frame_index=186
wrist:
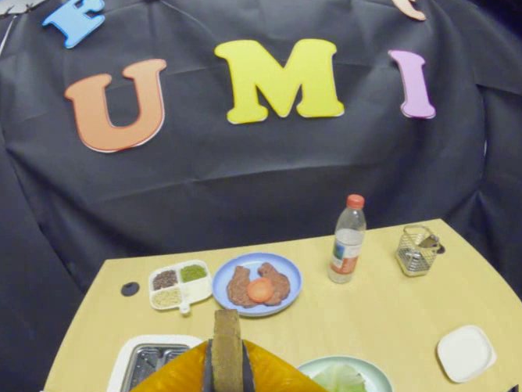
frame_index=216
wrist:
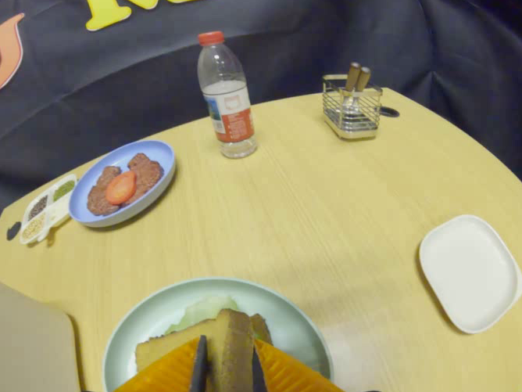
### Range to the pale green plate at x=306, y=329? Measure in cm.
17.5

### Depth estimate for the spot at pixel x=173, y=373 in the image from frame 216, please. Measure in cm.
7.9

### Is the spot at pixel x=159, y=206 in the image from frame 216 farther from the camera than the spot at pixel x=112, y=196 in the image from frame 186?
nope

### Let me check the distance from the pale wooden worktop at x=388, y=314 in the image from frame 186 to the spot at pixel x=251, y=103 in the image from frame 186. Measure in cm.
71.5

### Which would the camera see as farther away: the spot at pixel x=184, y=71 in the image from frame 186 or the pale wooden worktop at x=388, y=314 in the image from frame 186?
spot at pixel x=184, y=71 in the image from frame 186

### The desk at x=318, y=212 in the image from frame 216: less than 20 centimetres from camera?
nope

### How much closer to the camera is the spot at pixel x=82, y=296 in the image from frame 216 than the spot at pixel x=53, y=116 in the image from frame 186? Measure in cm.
31.5

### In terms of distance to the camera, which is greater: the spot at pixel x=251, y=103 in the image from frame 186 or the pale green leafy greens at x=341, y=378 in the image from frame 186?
spot at pixel x=251, y=103 in the image from frame 186

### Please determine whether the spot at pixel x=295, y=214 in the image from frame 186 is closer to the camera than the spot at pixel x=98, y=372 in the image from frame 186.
nope

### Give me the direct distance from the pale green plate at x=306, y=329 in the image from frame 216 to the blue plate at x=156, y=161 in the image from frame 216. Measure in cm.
37.3

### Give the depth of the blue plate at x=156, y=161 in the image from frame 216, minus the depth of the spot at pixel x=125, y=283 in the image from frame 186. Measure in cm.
-15.0

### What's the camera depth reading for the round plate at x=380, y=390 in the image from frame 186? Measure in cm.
24.5

